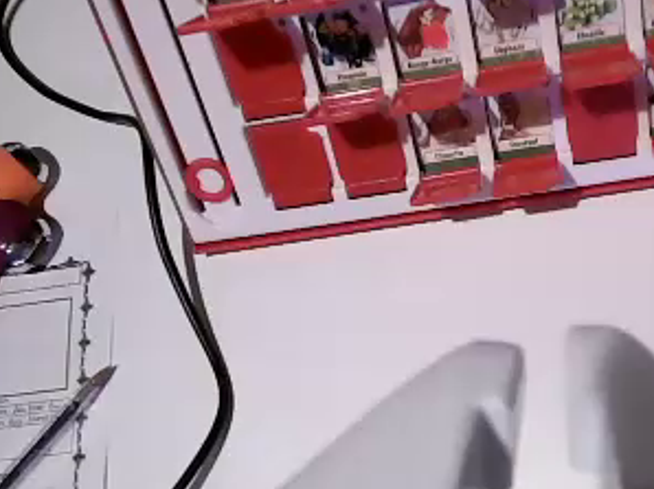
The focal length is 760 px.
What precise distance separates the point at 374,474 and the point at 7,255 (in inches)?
12.96

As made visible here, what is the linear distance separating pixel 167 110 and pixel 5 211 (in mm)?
102

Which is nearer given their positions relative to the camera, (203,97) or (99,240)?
(203,97)

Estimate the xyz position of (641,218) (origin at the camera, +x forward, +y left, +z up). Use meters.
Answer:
(0.292, -0.127, 0.011)

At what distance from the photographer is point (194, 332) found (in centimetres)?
34.3

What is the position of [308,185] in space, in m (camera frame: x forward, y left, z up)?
(0.319, 0.007, 0.024)

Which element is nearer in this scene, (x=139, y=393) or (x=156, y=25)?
(x=156, y=25)

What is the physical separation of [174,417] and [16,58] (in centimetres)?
20.4

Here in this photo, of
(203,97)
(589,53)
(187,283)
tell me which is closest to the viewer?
(589,53)

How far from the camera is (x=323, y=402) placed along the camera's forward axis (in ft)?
1.029

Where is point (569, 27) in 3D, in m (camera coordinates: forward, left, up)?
(0.274, -0.089, 0.082)

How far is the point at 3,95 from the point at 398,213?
215mm

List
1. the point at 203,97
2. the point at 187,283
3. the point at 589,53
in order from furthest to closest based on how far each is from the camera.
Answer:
the point at 187,283, the point at 203,97, the point at 589,53

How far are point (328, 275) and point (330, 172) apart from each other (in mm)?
45

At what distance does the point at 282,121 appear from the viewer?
308 millimetres

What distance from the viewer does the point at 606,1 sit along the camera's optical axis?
266mm

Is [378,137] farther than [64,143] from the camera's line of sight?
No

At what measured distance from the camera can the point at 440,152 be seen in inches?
11.92

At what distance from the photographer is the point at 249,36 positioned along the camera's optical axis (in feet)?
0.967

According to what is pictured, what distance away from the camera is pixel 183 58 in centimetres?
30.6

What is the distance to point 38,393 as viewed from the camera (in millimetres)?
359

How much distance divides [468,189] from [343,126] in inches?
2.16

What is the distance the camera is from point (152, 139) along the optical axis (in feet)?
1.059
